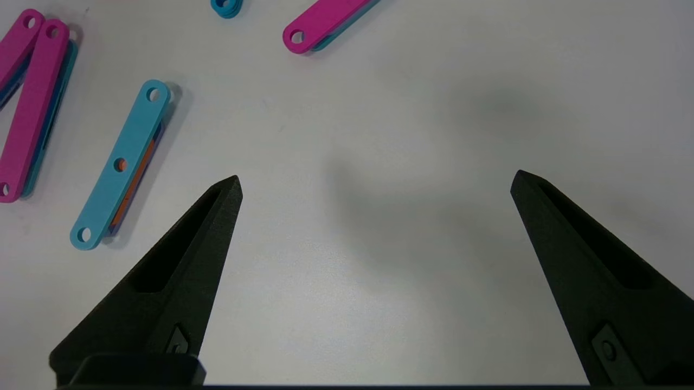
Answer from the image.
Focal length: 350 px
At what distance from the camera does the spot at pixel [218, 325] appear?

21.9 cm

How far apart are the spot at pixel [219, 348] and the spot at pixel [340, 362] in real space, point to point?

7.6 cm

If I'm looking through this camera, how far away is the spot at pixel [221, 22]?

23.5 cm

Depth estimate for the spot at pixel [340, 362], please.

20.7 cm

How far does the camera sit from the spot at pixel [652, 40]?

19.9 cm

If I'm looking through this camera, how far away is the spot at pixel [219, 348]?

21.8 cm

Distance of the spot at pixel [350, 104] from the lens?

21.9 cm

